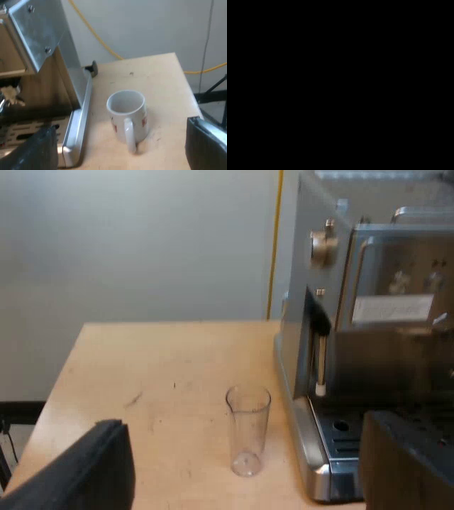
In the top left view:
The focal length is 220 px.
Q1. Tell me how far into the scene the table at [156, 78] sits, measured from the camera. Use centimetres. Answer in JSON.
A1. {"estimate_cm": 66.7}

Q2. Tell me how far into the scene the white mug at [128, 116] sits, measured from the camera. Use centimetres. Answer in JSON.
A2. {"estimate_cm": 42.7}

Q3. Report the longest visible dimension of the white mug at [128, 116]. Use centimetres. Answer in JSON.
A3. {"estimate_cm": 13.8}

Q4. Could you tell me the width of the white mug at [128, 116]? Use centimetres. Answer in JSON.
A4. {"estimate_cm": 7.5}

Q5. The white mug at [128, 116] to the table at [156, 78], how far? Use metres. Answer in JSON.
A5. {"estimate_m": 0.274}

